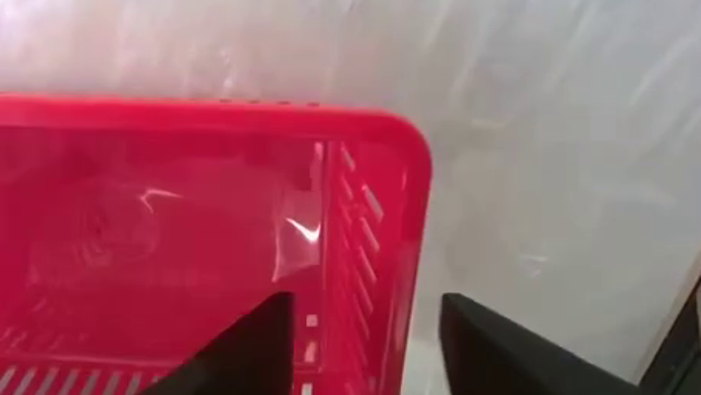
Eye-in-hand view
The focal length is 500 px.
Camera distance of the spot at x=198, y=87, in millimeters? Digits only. 131
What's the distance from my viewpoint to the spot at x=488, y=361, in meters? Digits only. 0.081
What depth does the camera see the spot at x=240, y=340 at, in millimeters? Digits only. 78
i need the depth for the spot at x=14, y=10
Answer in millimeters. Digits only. 119
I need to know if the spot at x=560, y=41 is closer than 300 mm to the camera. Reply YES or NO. YES.
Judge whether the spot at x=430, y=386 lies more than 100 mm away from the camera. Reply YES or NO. YES.
